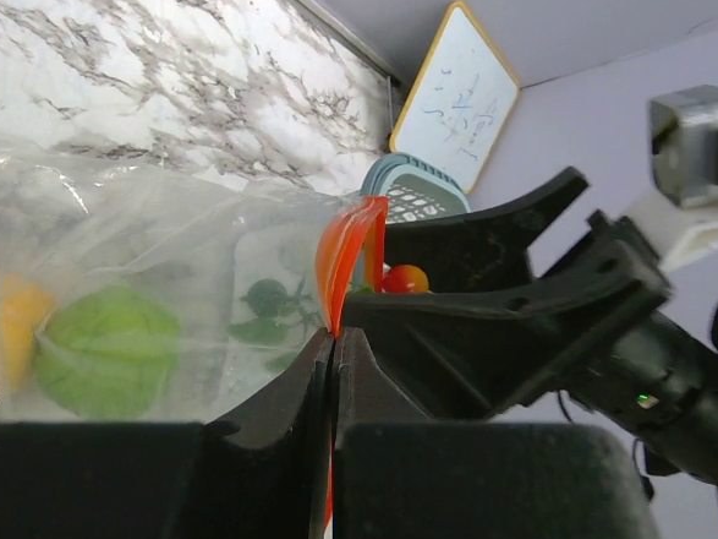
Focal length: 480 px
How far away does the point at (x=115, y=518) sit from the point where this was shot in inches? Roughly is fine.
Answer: 1 inch
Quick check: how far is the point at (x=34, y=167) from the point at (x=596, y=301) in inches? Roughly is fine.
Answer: 13 inches
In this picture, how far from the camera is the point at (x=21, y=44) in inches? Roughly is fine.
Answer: 12 inches
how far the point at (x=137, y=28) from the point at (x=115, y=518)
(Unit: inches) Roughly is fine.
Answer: 17 inches
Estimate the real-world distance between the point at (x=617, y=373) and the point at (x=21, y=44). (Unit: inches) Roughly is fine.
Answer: 16 inches
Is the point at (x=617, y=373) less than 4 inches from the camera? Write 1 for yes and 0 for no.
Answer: 0
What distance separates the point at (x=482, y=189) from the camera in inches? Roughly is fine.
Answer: 35 inches
